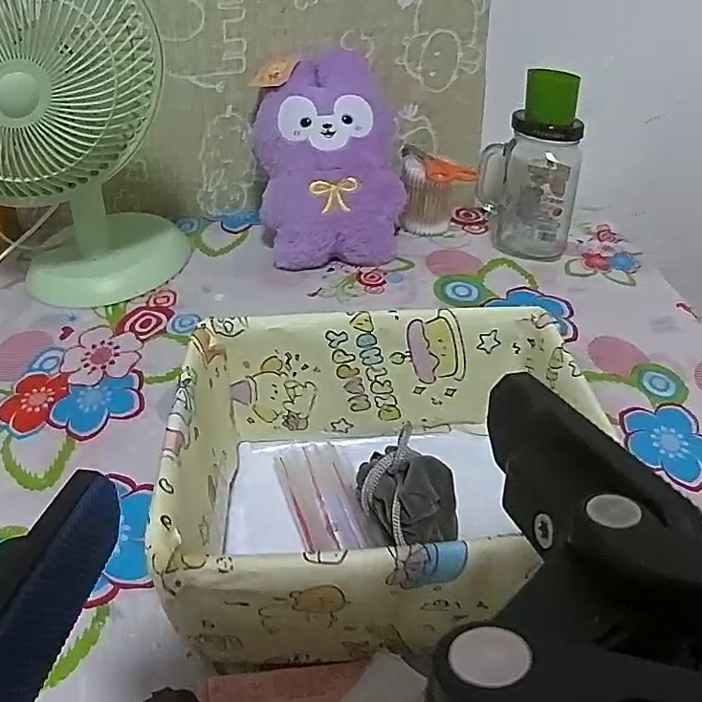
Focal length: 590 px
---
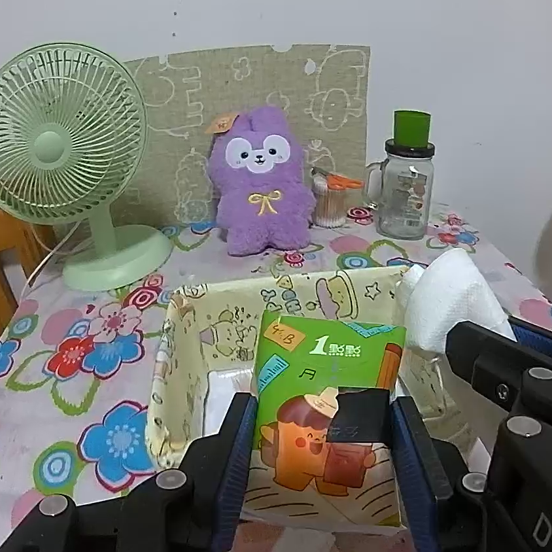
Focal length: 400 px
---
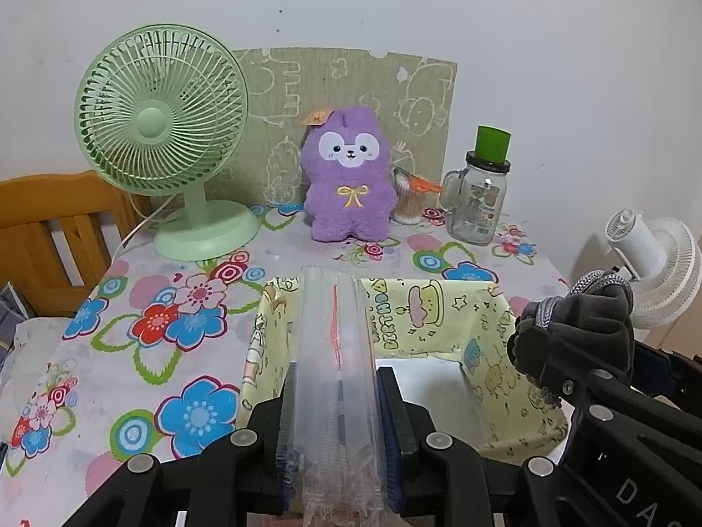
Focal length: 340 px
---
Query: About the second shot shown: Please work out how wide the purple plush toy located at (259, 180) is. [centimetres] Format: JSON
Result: {"estimate_cm": 13}
